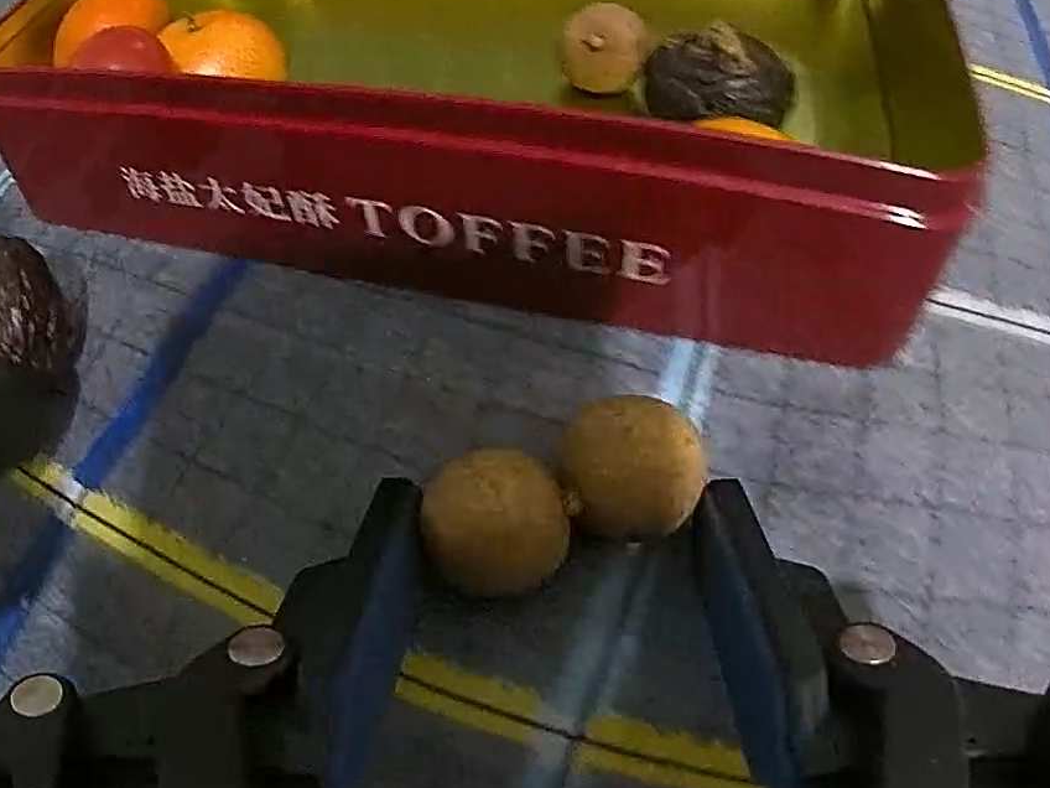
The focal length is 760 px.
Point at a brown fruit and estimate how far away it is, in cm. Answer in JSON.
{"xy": [603, 46], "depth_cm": 18.5}
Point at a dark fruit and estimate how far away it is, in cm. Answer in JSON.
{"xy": [718, 77], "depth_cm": 17.1}
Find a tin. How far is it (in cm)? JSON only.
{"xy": [502, 198], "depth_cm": 13.4}
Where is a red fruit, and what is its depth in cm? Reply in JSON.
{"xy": [130, 50], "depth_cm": 14.7}
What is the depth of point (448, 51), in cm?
21.8
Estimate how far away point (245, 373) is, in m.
0.15
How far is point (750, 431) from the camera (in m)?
0.14
